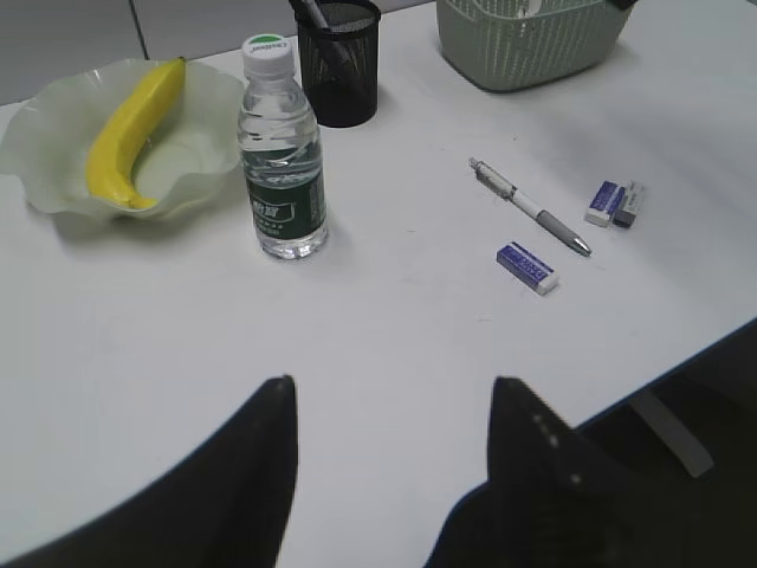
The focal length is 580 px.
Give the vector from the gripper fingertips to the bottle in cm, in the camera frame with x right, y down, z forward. -7.0, -11.9, 27.5
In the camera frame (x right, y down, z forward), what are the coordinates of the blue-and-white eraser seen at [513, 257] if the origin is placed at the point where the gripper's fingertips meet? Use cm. 10.6, -3.9, 34.8
